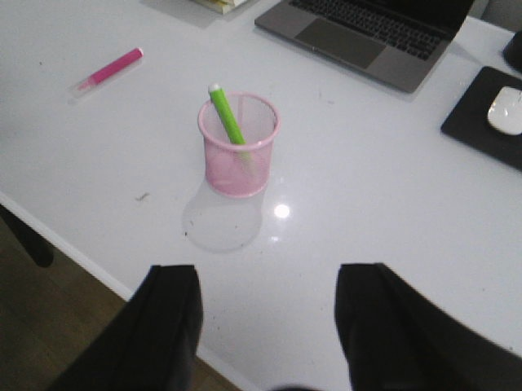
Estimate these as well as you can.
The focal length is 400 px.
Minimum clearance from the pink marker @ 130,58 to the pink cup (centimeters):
22.6
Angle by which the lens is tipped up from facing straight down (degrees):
35
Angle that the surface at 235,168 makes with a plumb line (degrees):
3
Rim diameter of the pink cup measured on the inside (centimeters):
8.0
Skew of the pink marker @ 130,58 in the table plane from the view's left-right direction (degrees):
46
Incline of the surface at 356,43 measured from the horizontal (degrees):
0
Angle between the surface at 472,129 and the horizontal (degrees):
0
